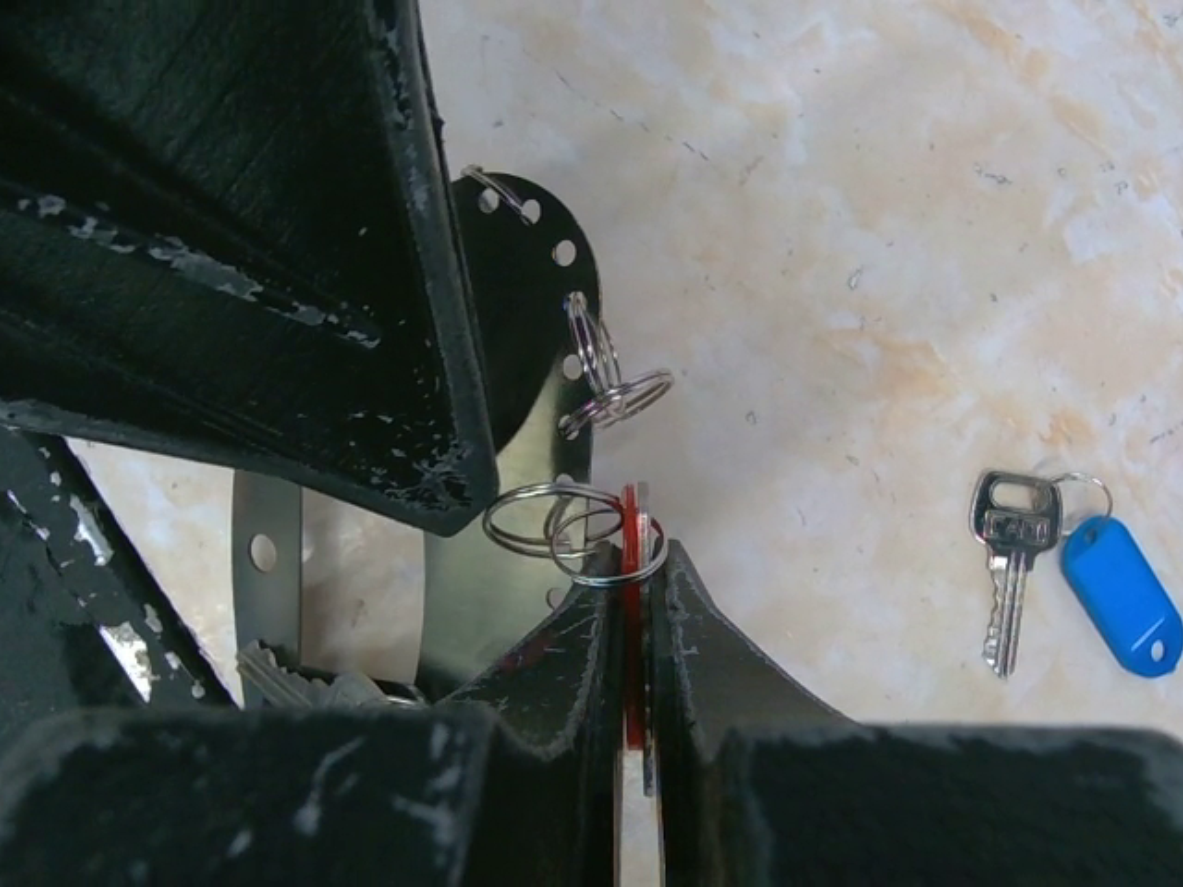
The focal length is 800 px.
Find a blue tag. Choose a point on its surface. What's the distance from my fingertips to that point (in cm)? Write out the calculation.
Where the fingertips would meet: pixel (644, 559), depth ≈ 14.9 cm
Blue tag: pixel (1108, 573), depth ≈ 20.9 cm
Ahead = object depth − fingertip depth = 20.9 − 14.9 = 6.0 cm
Right of the fingertips ≈ 12.0 cm
Down from the fingertips ≈ 1.2 cm
Total distance = √(ahead² + right² + down²) = √(6.0² + 12.0² + 1.2²) = 13.5 cm
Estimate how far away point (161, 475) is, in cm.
17.3
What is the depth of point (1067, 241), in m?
0.220
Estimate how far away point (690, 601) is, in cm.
11.0
